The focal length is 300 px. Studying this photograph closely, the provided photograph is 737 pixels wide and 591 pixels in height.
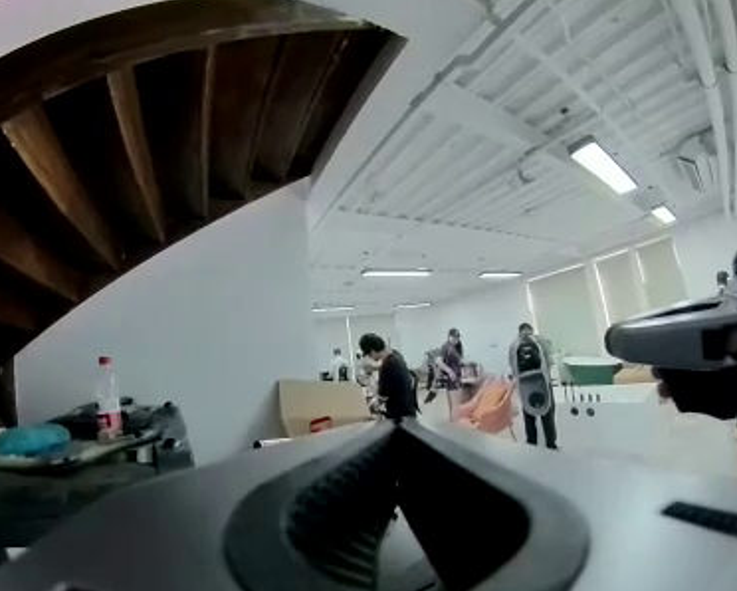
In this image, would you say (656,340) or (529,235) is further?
(529,235)

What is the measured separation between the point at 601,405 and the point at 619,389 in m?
0.436

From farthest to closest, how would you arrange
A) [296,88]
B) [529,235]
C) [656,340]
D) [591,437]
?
[529,235] → [591,437] → [296,88] → [656,340]

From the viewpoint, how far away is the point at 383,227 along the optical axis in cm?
324.2

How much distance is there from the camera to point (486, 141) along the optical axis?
1.899 meters

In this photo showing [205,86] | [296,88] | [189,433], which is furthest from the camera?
[189,433]

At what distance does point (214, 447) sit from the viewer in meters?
1.522

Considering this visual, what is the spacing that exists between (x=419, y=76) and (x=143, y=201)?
1.269 meters

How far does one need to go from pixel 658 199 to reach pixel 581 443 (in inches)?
128.84

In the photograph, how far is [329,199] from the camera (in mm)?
2141

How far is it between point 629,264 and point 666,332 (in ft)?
20.915

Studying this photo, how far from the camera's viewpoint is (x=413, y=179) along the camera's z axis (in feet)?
7.833

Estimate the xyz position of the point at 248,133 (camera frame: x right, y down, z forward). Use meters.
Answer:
(-0.546, -0.713, 1.184)

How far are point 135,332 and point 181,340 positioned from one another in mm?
252

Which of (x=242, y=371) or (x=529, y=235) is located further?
(x=529, y=235)

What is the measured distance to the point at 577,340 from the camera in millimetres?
5196

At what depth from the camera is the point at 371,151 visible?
1626 mm

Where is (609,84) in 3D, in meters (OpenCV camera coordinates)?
(1.471, -1.293, 1.243)

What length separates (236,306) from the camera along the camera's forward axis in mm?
1720

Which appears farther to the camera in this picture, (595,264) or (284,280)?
(595,264)

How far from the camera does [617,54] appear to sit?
102.3cm

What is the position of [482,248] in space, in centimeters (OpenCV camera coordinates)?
(178.2, -72.4, 442.0)

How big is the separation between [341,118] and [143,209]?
109.3cm
